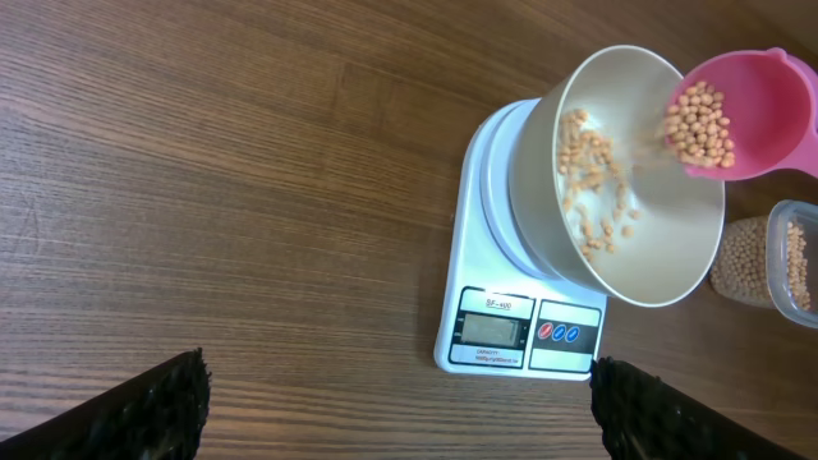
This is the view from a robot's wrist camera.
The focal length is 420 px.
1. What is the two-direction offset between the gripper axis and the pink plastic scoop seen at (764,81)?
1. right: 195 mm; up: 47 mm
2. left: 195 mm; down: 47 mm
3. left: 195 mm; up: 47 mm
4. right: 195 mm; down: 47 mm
1
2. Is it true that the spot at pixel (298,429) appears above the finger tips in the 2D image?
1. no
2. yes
1
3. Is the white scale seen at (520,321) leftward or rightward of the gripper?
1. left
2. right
2
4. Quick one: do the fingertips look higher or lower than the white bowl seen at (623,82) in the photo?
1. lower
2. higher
1
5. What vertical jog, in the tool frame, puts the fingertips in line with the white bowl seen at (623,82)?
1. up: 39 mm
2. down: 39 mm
1
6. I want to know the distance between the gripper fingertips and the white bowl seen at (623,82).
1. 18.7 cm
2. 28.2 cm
2
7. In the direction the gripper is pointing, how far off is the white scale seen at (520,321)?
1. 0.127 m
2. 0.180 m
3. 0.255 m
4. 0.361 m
2
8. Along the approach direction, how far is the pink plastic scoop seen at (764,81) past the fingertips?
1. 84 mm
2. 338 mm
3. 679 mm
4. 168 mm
4
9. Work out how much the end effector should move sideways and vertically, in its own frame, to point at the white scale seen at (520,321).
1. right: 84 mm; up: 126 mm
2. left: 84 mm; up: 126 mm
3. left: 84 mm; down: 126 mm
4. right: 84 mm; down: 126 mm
4
